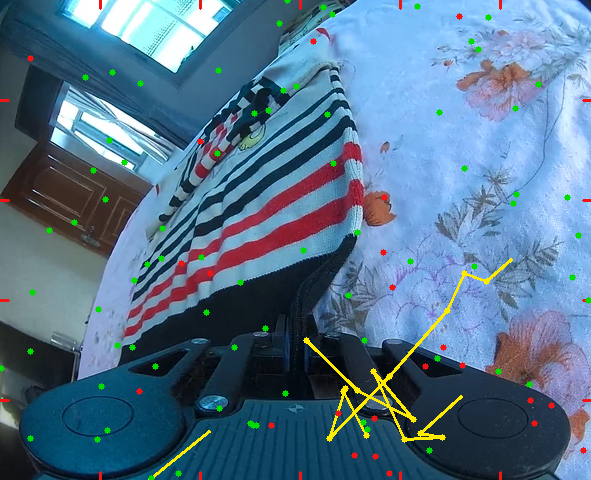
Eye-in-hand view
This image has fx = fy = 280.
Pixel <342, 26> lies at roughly 0.40 m from the camera.
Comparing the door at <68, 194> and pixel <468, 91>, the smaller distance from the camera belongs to pixel <468, 91>.
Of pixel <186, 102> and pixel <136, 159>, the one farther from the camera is pixel <136, 159>.
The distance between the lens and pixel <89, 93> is 1.46 m.
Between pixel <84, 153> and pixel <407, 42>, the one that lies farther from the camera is pixel <84, 153>.
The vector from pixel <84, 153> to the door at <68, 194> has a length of 0.52 m.
